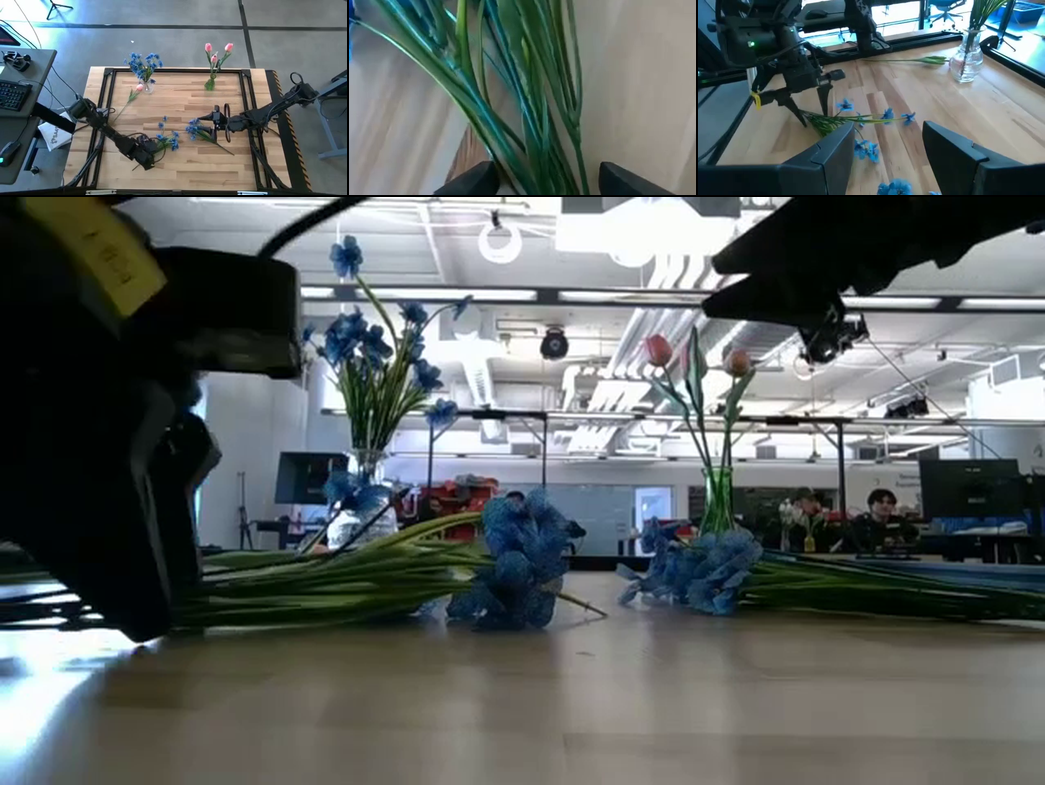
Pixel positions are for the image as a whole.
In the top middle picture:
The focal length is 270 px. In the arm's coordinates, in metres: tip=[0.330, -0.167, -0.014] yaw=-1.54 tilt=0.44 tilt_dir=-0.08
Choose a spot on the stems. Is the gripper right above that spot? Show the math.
Stems: pixel (531, 144)
Spot straight below the gripper: (549, 176)
Gap right in the image: about -0.009 m
Gap up in the image: about 0.013 m
Image right, in the arm's axes = (cos(yaw), sin(yaw)) = (cos(-1.54), sin(-1.54)) = (0.031, -1.000)
Image up, in the arm's axes = (-sin(yaw), cos(yaw)) = (1.000, 0.031)
Move = gap right * image right + gap up * image up = -0.009 * (0.031, -1.000) + 0.013 * (1.000, 0.031) = (0.013, 0.009) m
New position = tip + move = (0.330, -0.167) + (0.013, 0.009) = (0.343, -0.158) m
Distance to move = sqrt(0.013^2 + 0.009^2) = 0.016 m
Lined up (within 0.02 m)? 0.016 < 0.02, so yes
